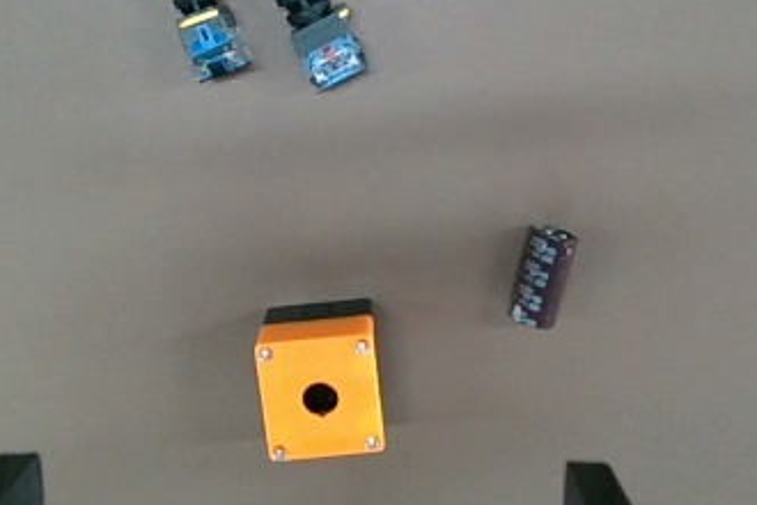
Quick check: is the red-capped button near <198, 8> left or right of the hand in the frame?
Left.

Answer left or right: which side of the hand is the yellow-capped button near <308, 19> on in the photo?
Left.

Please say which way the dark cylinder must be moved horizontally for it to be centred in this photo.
Left.

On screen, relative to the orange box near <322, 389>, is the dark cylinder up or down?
Up.

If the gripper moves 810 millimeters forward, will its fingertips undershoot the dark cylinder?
No.

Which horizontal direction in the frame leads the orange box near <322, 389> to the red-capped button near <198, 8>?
Left.

